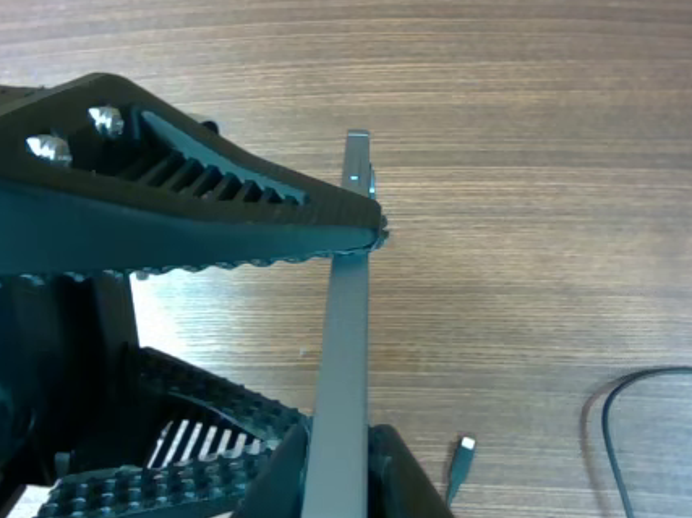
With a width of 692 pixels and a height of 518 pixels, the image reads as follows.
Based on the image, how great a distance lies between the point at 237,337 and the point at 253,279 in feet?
0.150

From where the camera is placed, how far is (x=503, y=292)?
393 mm

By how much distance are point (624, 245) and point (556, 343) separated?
0.093m

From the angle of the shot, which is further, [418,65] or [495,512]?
[418,65]

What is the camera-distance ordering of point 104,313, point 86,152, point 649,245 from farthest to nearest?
point 649,245 > point 104,313 > point 86,152

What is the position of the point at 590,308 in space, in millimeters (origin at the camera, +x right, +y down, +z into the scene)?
(180, 36, 387)

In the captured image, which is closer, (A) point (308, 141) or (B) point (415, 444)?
(B) point (415, 444)

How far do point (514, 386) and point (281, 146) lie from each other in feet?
0.846

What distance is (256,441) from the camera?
0.154 metres

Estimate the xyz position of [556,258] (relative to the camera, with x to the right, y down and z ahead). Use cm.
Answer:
(15.9, -0.1, 39.7)

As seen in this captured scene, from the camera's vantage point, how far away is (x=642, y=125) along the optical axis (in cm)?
41.7

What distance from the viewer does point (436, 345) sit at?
387 mm

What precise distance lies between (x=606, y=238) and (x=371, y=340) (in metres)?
0.195

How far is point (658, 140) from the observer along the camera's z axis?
414 millimetres

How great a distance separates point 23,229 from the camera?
8.7cm

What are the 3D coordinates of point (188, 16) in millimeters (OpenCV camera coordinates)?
(-140, -216, 464)

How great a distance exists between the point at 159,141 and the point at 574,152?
0.372 meters

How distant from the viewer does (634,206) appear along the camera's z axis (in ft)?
1.322

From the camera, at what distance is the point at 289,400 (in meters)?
0.383

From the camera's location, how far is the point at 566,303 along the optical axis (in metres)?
0.389

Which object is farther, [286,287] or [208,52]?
[208,52]

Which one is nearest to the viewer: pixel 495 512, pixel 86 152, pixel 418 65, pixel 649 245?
pixel 86 152

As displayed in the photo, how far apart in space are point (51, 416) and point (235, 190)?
0.078 m
